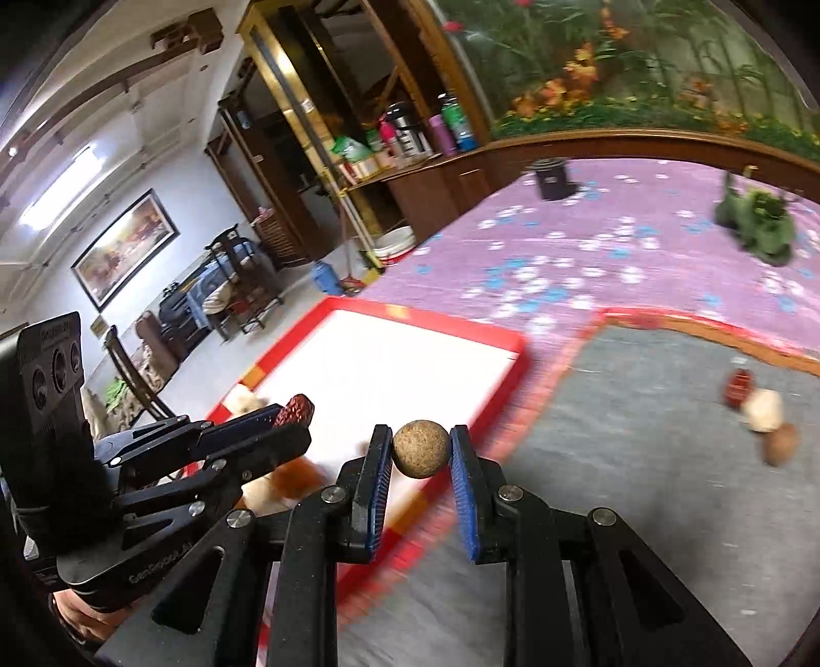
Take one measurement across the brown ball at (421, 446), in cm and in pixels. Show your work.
Actual span ≈ 2.2 cm
Edges: (421, 419), (421, 479)
Apparent span = 479 - 419 = 60 px
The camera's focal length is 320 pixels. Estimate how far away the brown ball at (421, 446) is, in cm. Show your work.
Depth = focal length * actual span / apparent span = 320 * 2.2 / 60 = 11.7 cm
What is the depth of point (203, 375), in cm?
274.4
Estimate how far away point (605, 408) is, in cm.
16.5
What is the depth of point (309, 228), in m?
3.519
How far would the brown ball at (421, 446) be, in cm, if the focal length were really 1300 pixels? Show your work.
Depth = focal length * actual span / apparent span = 1300 * 2.2 / 60 = 47.7 cm
